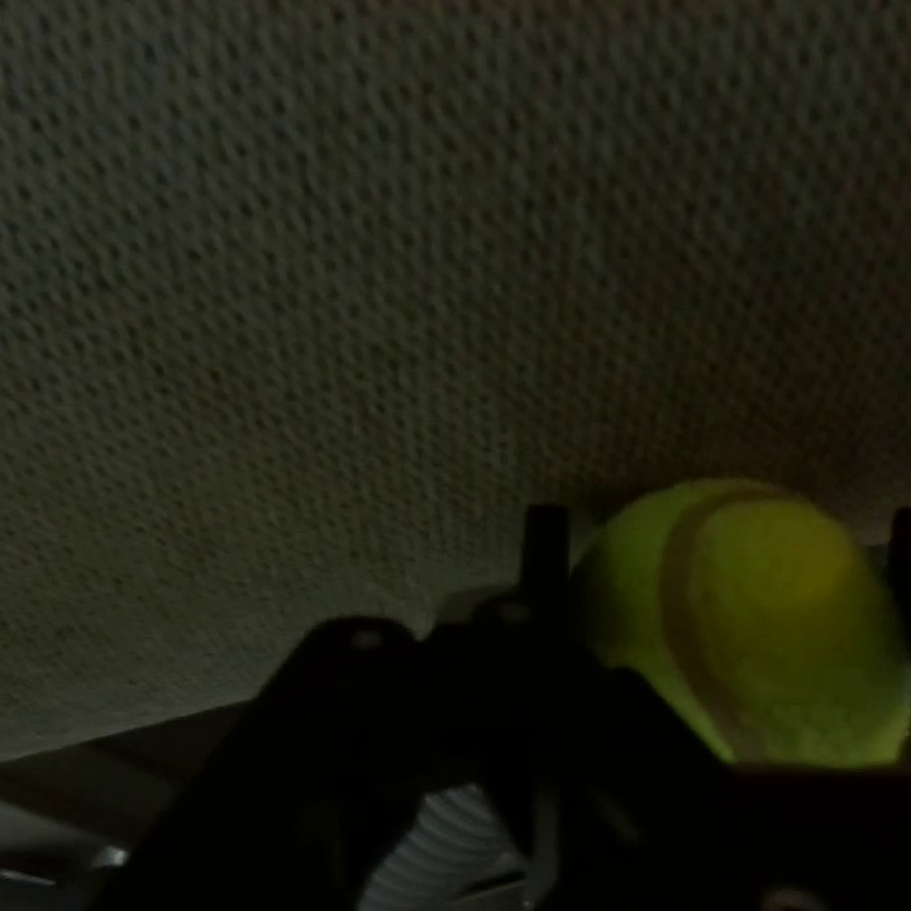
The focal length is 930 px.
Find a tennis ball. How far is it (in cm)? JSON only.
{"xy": [766, 620], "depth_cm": 14.2}
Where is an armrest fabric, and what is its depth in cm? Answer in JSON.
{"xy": [448, 318], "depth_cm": 13.8}
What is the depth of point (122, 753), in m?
0.925
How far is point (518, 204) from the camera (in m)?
0.127
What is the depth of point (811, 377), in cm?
15.2
